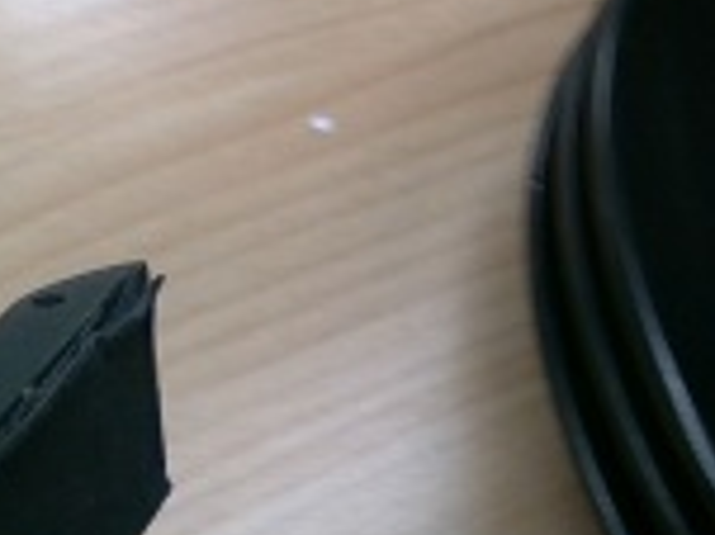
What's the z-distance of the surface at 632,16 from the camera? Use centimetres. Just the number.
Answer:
16.4
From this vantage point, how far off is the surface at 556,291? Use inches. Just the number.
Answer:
5.7
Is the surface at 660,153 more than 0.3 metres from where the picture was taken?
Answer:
no
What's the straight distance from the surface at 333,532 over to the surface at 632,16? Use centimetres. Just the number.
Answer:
9.4
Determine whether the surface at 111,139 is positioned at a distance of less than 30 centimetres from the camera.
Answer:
yes
